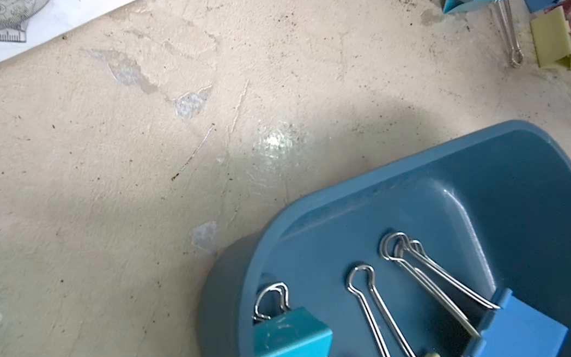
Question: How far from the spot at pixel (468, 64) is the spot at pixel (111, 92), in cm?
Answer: 29.5cm

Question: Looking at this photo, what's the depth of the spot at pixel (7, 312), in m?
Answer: 0.121m

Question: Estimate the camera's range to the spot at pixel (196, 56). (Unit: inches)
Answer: 7.8in

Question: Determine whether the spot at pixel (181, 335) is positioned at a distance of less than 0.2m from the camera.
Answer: yes

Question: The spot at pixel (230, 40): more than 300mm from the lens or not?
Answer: no

